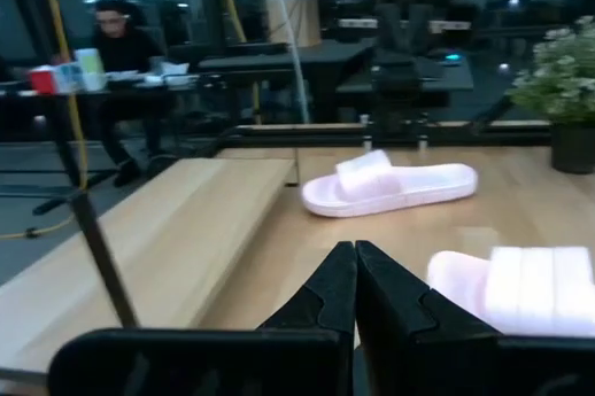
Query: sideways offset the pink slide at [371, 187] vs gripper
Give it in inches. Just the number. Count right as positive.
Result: 2.3
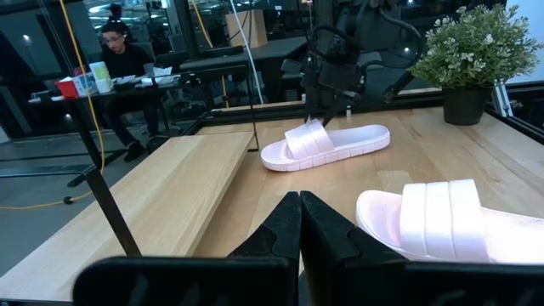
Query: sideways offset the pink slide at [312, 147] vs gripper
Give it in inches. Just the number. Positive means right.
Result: 2.3
